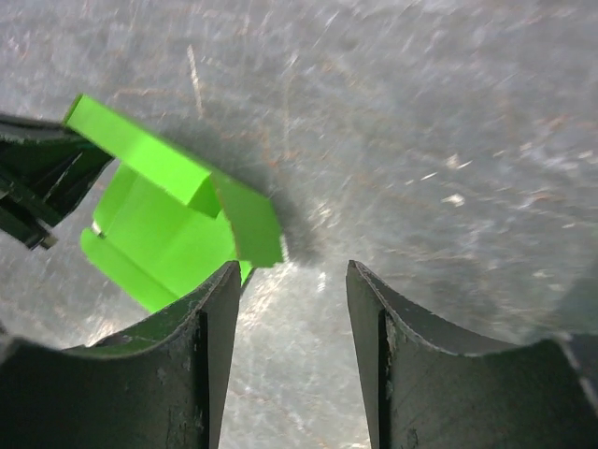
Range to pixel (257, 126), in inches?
Its depth is about 11.3 inches.
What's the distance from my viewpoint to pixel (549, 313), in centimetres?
Maybe 21.2 centimetres.
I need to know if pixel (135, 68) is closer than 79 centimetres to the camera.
yes
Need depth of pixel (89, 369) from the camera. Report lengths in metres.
Approximately 0.043 metres.
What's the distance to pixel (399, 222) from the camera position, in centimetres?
It's roughly 24.5 centimetres from the lens.
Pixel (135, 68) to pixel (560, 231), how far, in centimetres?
The distance is about 36.3 centimetres.
